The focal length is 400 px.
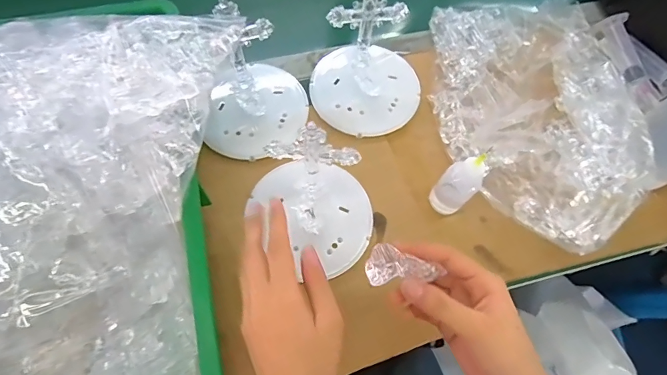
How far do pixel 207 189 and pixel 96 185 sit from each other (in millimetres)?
128

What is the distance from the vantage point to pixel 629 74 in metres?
0.484

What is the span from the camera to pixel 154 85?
28.6 cm

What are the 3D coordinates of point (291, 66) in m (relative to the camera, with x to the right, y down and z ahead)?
(-0.053, -0.151, 0.495)

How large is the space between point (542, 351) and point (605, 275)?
0.622 m

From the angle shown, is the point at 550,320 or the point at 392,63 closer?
the point at 392,63

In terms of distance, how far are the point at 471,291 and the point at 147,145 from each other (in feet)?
0.871

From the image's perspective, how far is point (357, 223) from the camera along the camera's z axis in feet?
1.357

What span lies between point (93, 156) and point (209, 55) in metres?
0.122

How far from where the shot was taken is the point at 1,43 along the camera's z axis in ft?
0.871

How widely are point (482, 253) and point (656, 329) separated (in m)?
0.970

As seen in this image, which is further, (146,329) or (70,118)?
(146,329)

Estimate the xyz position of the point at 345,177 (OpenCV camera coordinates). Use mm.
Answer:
(12, -11, 430)

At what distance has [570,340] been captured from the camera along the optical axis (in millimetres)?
563

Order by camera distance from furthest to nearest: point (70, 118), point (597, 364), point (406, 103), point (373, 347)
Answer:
point (597, 364) → point (406, 103) → point (373, 347) → point (70, 118)

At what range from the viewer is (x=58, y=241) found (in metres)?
0.314

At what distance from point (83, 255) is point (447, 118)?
1.283 feet

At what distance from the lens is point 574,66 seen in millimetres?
439

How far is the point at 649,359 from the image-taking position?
1067 millimetres

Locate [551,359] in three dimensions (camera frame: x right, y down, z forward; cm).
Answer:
(30.4, 23.9, 56.4)

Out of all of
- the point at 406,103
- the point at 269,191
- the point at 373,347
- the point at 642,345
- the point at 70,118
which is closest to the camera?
the point at 70,118

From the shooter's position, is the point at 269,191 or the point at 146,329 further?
the point at 269,191

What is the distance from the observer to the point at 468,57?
479mm
